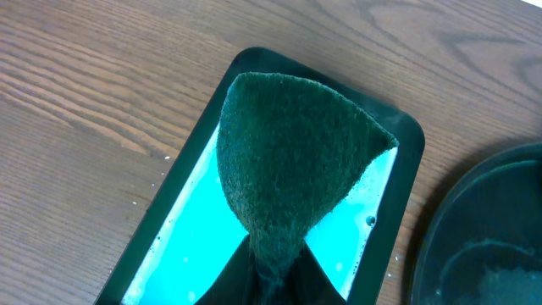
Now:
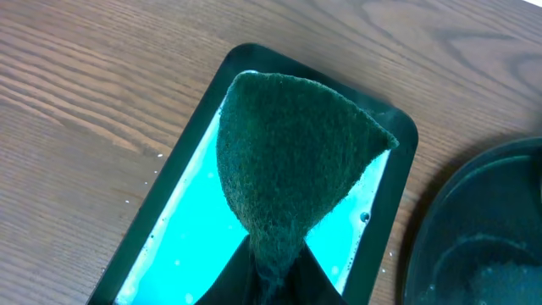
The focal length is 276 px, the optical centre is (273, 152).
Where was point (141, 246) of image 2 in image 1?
[147, 248]
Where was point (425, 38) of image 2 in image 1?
[431, 42]
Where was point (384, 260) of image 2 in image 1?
[390, 264]
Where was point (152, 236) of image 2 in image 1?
[158, 238]
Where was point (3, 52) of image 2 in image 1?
[16, 55]
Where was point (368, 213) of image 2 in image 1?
[374, 217]
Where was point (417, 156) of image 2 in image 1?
[424, 160]
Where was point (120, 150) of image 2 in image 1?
[128, 152]
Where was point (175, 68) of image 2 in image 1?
[183, 71]
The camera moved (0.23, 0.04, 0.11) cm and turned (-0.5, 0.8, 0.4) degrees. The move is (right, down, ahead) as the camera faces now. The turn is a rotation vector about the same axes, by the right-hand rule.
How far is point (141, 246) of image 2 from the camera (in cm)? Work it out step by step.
In image 1: (147, 248)
Lens distortion: small
Without the rotation = (147, 248) rotated by (0.5, -0.8, -0.4) degrees = (143, 247)
Parallax in x = 143 - 141 = 2 px, too small to triangulate
Depth: about 22.4 cm
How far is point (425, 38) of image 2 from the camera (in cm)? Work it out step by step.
In image 1: (431, 42)
Lens distortion: small
Without the rotation = (431, 42) rotated by (0.5, -0.8, -0.4) degrees = (426, 39)
Parallax in x = 426 - 425 = 1 px, too small to triangulate
Depth: about 31.9 cm
